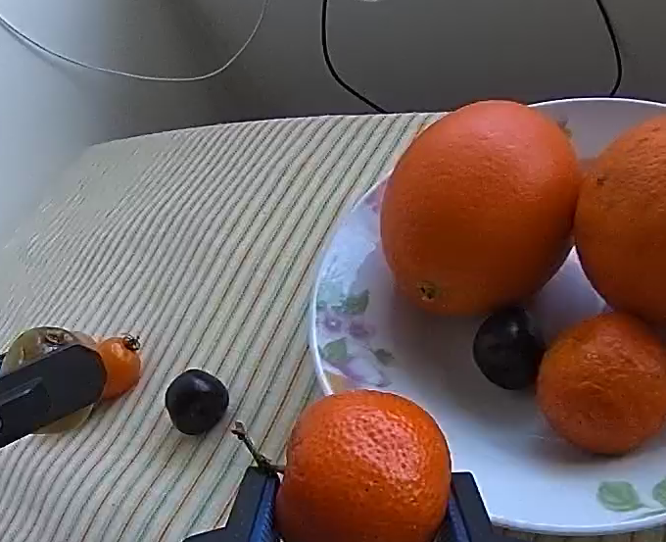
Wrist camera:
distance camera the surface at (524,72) Around 500 mm
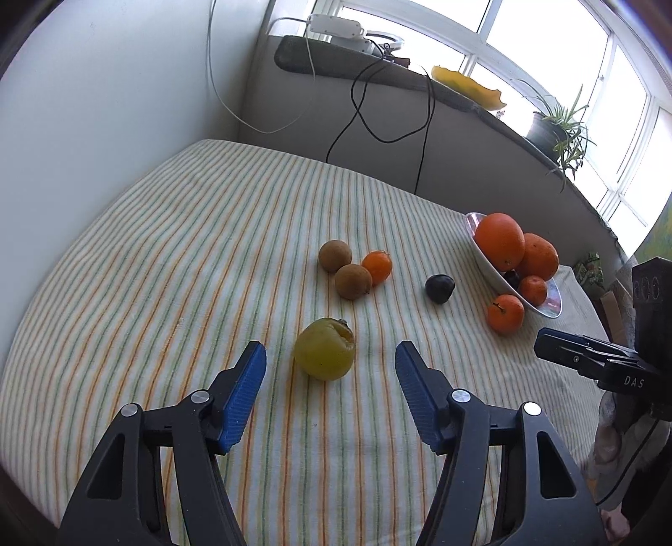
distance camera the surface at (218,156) Around 282 mm
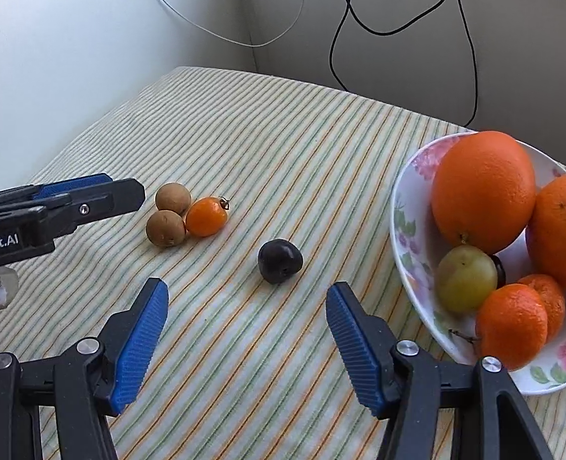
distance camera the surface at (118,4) Around 288 mm
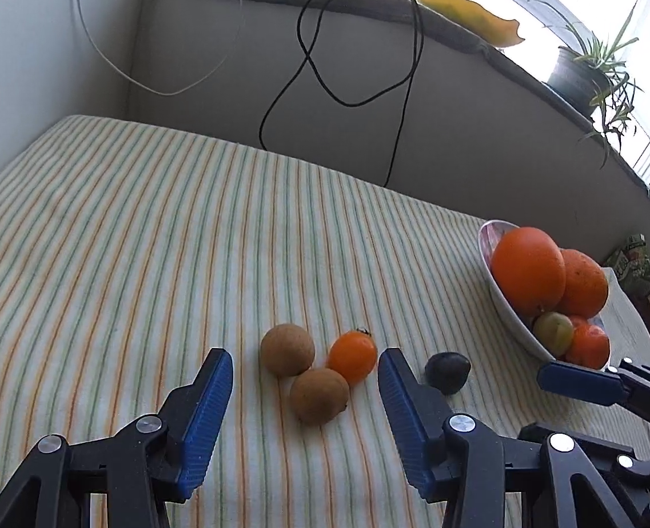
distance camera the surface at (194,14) Around 351 mm
